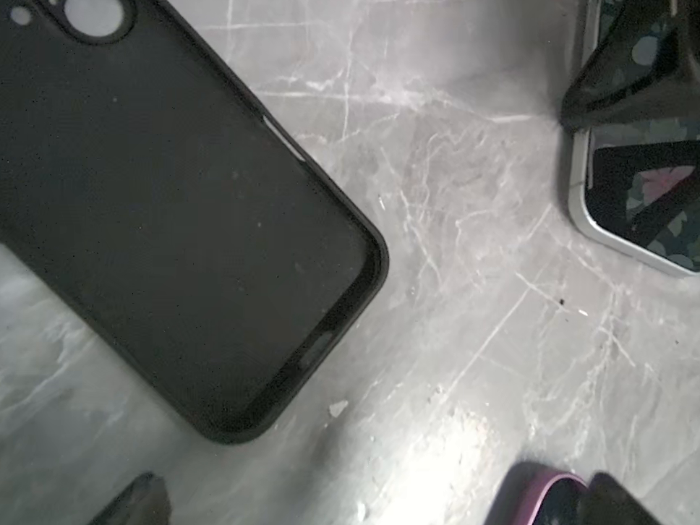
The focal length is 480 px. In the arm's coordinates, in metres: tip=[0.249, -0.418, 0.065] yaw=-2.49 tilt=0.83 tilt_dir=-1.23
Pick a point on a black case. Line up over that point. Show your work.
Black case: pixel (104, 164)
Going straight down, the gripper lands at: (319, 471)
Gap right in the picture: about -0.066 m
Gap up in the picture: about 0.080 m
Picture right, in the arm's axes = (cos(yaw), sin(yaw)) = (cos(-2.49), sin(-2.49)) = (-0.795, -0.606)
Picture up, in the arm's axes = (-sin(yaw), cos(yaw)) = (0.606, -0.795)
Move = gap right * picture right + gap up * picture up = -0.066 * (-0.795, -0.606) + 0.080 * (0.606, -0.795) = (0.101, -0.024) m
Target = tip + move = (0.249, -0.418) + (0.101, -0.024) = (0.350, -0.442) m
Distance to move = sqrt(0.101^2 + (-0.024)^2) = 0.104 m
Lined up to begin with (within 0.02 m)? 0.104 >= 0.02, so no
